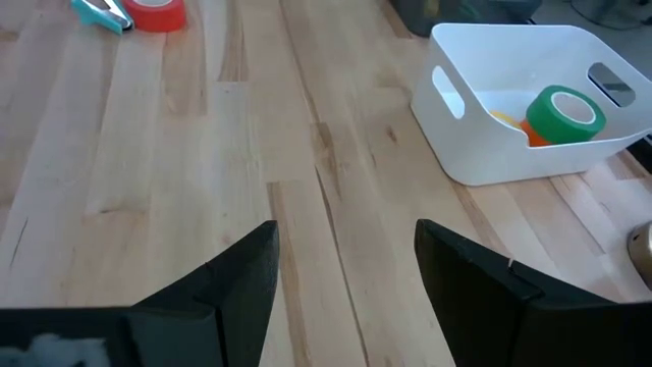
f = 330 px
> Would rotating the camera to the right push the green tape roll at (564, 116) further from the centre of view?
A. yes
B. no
B
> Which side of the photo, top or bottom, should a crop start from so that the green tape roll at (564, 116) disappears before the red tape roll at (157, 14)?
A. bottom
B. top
A
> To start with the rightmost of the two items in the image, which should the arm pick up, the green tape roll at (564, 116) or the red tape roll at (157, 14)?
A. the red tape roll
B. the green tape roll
B
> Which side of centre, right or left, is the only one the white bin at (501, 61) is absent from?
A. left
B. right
A
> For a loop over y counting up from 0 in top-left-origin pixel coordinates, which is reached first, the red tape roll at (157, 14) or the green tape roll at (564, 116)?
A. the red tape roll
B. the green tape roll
A
